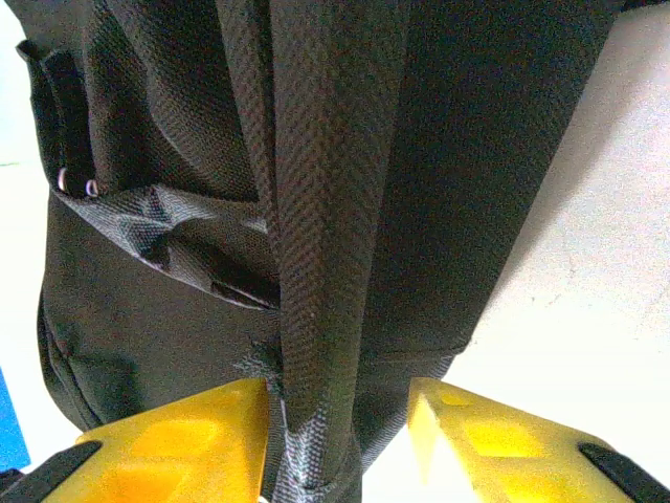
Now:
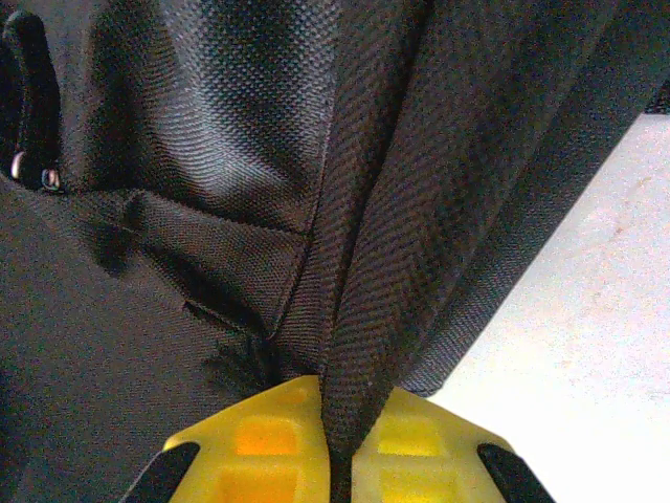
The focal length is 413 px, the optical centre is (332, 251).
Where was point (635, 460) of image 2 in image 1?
out of view
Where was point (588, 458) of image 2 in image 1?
out of view
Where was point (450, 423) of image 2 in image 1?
on the gripper
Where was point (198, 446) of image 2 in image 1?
on the gripper
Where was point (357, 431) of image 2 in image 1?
on the gripper
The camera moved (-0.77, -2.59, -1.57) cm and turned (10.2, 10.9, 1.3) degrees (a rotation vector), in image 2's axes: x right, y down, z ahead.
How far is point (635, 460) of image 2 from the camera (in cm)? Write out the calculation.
Match in image 1: out of view, so can't triangulate
Estimated depth ≈ 10.3 cm
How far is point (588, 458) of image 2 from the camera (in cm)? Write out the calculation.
Match in image 1: out of view, so can't triangulate
Estimated depth ≈ 10.9 cm
